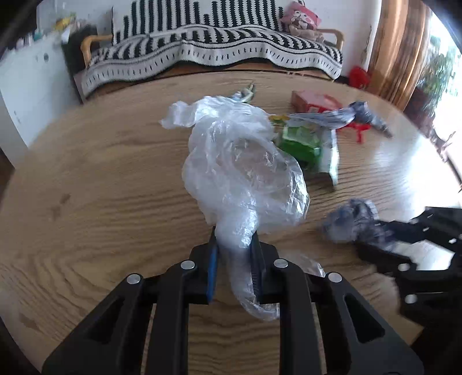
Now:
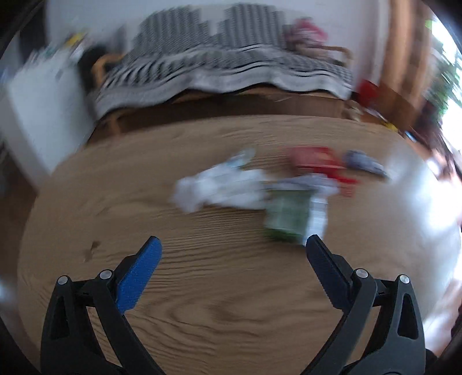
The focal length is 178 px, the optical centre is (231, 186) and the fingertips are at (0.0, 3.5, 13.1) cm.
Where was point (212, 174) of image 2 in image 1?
[210, 103]
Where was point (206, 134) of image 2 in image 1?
[200, 84]
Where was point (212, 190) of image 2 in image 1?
[213, 115]
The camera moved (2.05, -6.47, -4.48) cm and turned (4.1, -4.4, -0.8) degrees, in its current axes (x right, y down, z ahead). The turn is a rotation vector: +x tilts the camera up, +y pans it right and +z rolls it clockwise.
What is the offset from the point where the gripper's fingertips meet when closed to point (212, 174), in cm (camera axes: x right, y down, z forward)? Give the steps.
Same point in image 1: (210, 103)
Lens distortion: too large to triangulate
Depth: about 23.9 cm
Right of the camera = (x - centre x) * depth / focal length = (212 - 231) * 23.9 / 178 = -2.6 cm
Down from the camera = (y - centre y) * depth / focal length = (174 - 186) * 23.9 / 178 = -1.6 cm
From the fingertips = (right, down, depth) - fingertips = (-2.6, -1.6, 23.9) - (0.0, 3.5, 13.1) = (-2.6, -5.1, 10.8) cm
Would closing now pinch that exact spot? no
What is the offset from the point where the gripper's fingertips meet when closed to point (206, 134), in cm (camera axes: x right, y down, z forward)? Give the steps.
Same point in image 1: (200, 84)
Lens distortion: too large to triangulate
Depth: about 34.8 cm
Right of the camera: about -5.1 cm
Down from the camera: about -10.6 cm
From the fingertips = (right, down, depth) - fingertips = (-5.1, -10.6, 34.8) - (0.0, 3.5, 13.1) = (-5.1, -14.1, 21.7) cm
Would closing now pinch that exact spot? no
